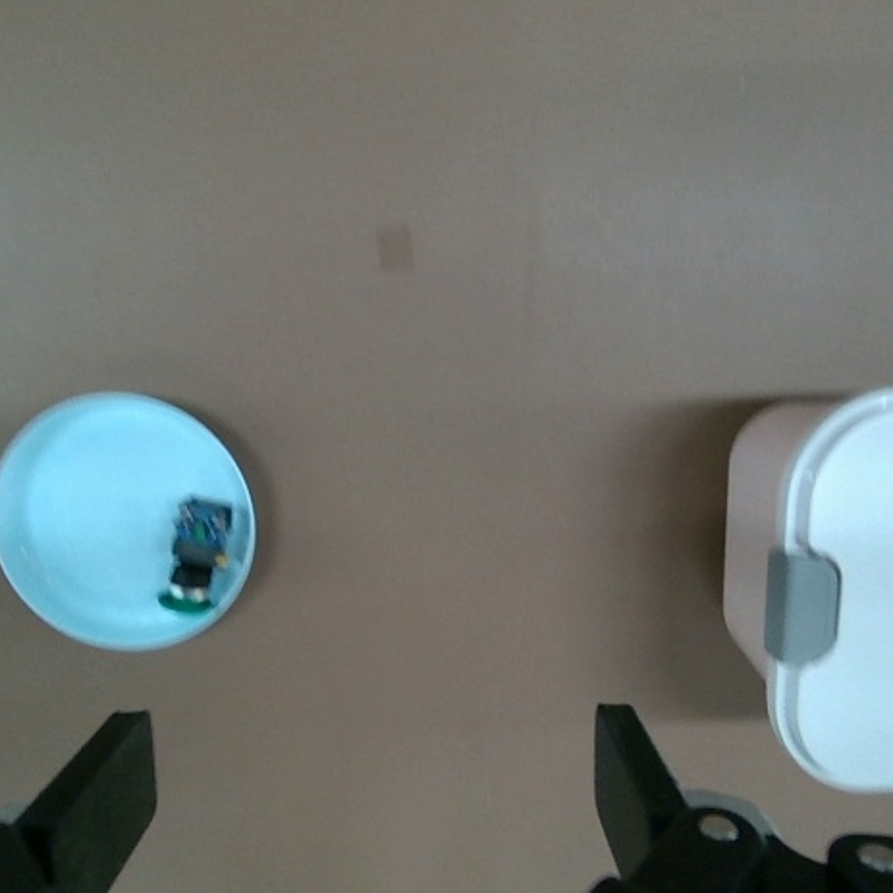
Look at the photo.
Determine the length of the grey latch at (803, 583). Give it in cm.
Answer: 6.2 cm.
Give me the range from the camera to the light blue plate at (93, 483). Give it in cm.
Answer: 53.6 cm.
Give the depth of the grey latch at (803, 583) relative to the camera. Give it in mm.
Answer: 405 mm.
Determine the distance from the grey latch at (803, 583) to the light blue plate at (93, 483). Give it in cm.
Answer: 46.6 cm.
